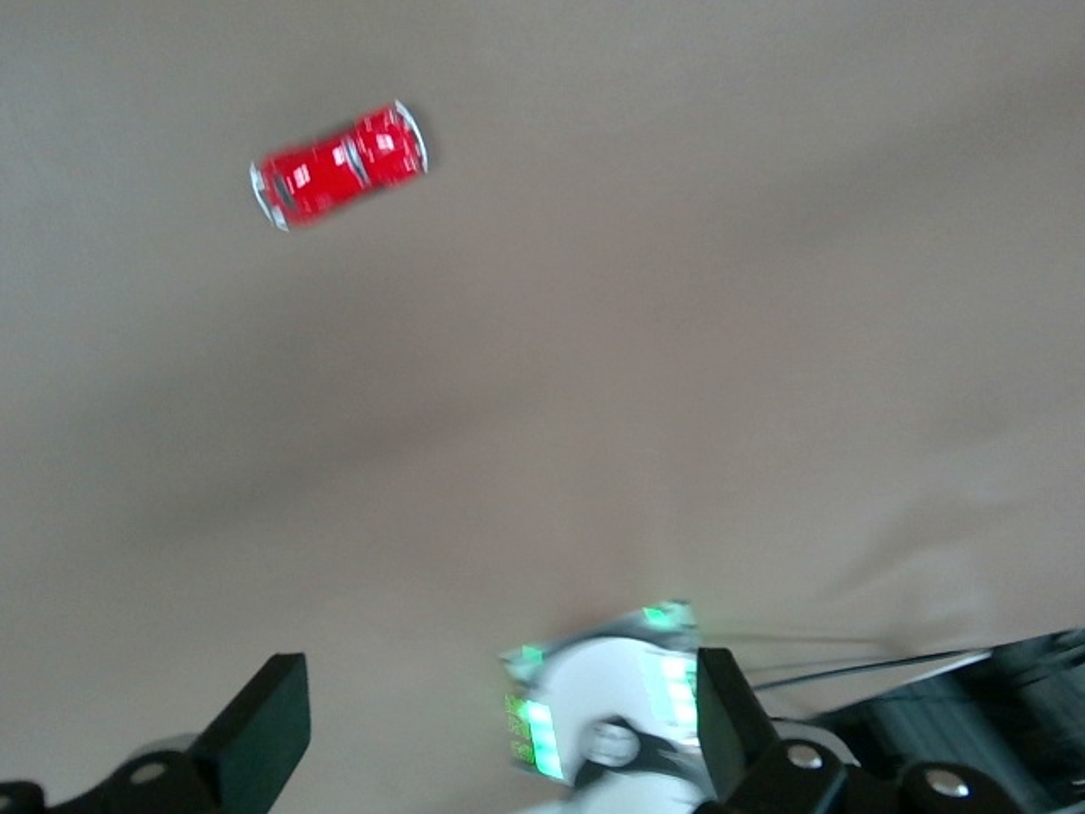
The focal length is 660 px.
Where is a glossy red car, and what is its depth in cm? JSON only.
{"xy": [302, 182], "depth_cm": 43.5}
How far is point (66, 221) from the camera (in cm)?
43.1
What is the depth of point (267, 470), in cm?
53.8
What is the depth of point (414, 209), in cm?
45.6
